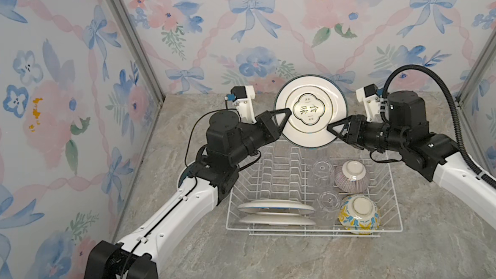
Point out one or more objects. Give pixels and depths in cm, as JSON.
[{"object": "yellow blue floral bowl", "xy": [358, 214], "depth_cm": 85.4}, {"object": "clear glass", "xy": [321, 206], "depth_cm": 81.8}]
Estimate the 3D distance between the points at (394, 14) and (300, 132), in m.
0.533
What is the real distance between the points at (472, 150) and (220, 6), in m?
0.967
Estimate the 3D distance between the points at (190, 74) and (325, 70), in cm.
50.7
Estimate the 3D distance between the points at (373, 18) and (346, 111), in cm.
41.6
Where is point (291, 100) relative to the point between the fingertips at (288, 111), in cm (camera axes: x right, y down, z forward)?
0.8, -2.6, -0.3
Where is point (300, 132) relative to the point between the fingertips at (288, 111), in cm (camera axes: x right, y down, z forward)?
2.9, 5.1, -0.8
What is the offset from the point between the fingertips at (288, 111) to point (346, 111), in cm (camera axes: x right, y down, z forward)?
14.0, 0.0, -0.8
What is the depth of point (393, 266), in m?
0.837
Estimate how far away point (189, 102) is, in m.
1.212
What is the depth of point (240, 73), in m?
1.178
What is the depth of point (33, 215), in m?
0.645
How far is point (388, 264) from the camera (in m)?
0.845
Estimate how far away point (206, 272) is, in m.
0.835
